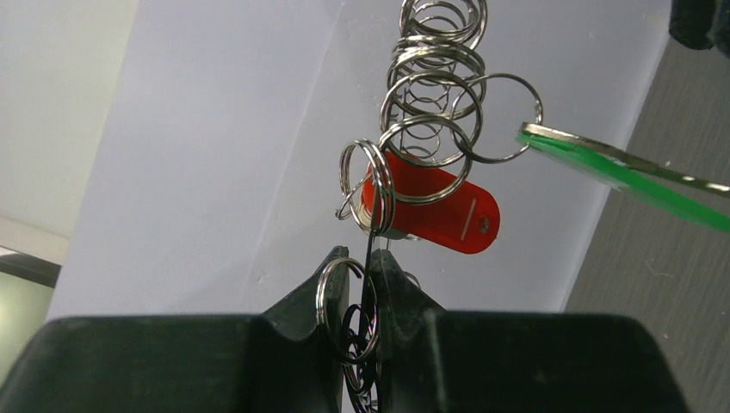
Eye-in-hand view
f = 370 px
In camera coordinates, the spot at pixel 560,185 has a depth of 711 millimeters.
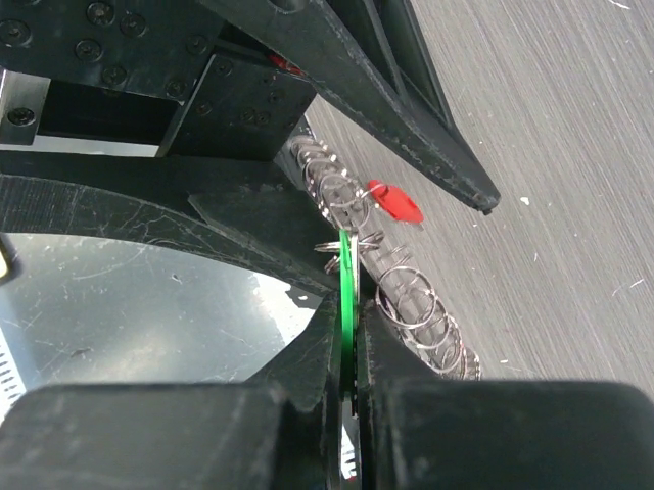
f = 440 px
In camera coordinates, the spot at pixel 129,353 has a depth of 566 millimeters.
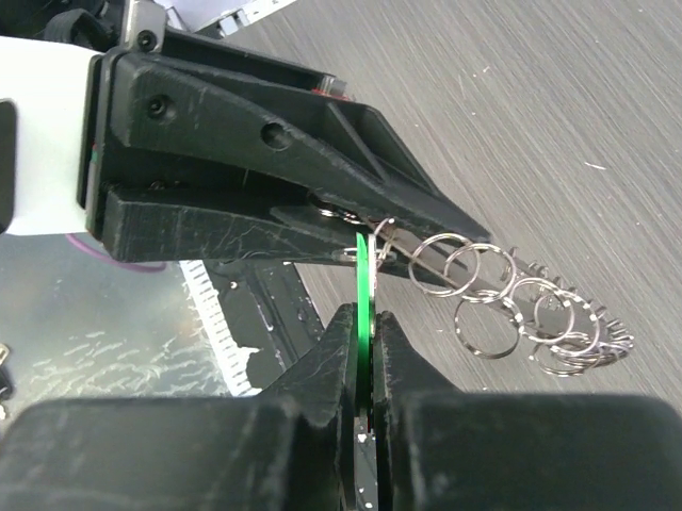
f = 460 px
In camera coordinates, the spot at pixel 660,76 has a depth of 539 millimeters.
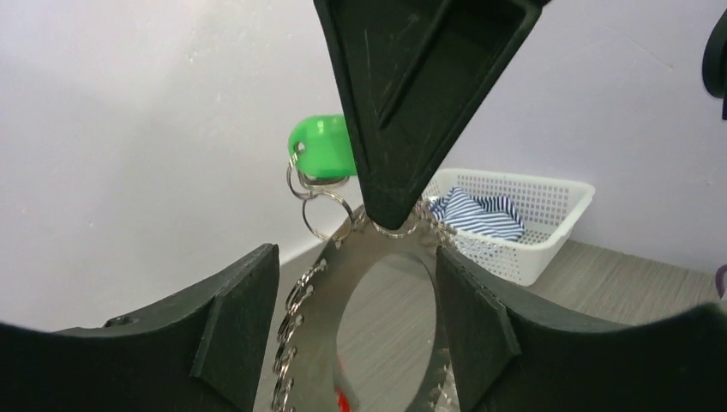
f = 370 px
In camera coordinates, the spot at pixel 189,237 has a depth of 737 millimeters.
